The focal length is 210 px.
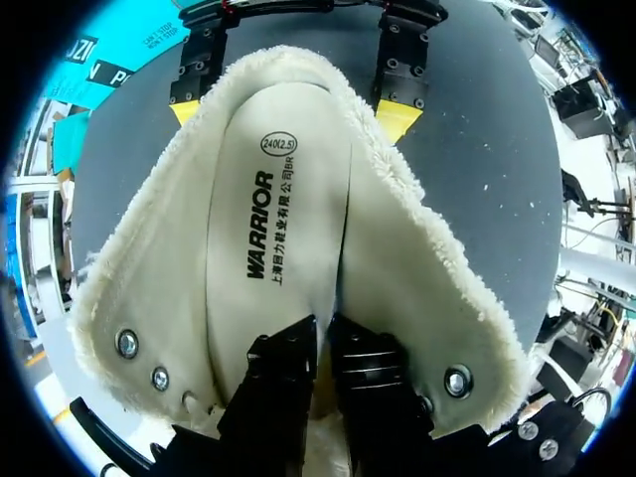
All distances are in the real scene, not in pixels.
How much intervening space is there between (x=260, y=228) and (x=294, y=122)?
0.052 m

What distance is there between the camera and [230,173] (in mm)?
90

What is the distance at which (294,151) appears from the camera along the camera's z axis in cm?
8.8

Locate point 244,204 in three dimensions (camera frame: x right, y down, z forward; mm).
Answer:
(-37, -19, 92)

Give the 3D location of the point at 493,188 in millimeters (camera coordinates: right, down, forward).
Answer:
(110, -36, 100)

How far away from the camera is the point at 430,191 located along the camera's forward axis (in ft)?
0.340

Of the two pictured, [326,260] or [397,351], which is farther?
[326,260]

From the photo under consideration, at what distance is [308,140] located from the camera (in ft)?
0.285

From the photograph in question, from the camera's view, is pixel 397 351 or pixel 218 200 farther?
pixel 218 200

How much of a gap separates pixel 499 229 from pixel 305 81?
0.144m

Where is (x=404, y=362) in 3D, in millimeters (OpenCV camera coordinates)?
(31, 44, 66)

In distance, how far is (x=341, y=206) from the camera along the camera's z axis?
0.093m

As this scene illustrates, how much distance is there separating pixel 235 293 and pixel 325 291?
0.045 m

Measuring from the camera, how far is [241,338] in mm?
96

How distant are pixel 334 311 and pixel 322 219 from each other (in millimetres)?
47

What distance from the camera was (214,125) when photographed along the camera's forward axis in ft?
0.249

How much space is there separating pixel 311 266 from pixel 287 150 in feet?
0.180

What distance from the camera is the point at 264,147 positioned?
8.7cm

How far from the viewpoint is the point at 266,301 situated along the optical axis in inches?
3.87

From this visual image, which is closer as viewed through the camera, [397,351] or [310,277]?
[397,351]

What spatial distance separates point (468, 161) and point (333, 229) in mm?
95
